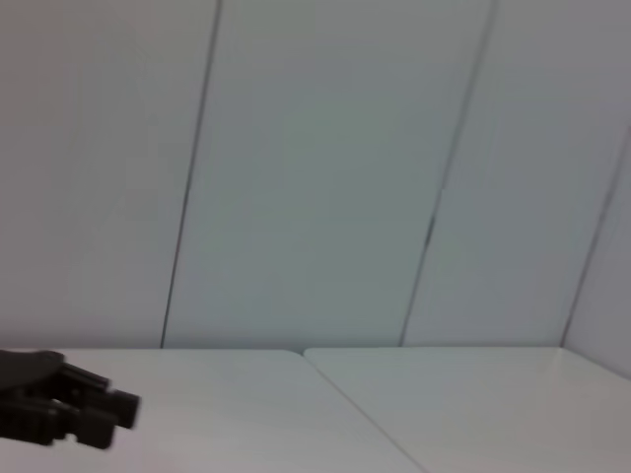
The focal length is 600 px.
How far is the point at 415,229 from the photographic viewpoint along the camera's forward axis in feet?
2.919

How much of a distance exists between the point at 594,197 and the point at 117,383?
825mm

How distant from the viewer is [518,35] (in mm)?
867

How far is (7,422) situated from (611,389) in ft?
2.962

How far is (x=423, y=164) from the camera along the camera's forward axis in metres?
0.861

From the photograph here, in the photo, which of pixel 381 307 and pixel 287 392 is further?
pixel 381 307

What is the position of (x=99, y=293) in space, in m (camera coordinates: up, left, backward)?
(-0.066, 0.266, -0.718)

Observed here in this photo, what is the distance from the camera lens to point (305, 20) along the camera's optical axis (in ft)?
2.366

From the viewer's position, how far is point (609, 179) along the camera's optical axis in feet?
3.430

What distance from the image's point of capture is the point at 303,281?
2.732 feet

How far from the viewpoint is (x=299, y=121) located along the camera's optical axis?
757 millimetres

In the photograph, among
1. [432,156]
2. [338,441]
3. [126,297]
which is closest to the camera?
[338,441]

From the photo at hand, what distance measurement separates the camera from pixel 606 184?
1.046 m

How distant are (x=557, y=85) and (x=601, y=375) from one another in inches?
19.16

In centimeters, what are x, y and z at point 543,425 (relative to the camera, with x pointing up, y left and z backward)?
(-24.0, -28.4, -77.3)

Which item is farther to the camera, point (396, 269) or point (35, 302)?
point (396, 269)

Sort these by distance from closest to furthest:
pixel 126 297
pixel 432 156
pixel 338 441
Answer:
pixel 338 441 → pixel 126 297 → pixel 432 156

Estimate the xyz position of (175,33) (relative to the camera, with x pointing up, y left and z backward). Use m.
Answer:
(0.226, 0.161, -0.661)

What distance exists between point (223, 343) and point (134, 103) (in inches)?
13.11

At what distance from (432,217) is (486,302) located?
206mm

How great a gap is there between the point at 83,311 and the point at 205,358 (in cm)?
15.7

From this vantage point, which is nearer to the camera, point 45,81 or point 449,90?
point 45,81

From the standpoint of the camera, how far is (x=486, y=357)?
3.231ft
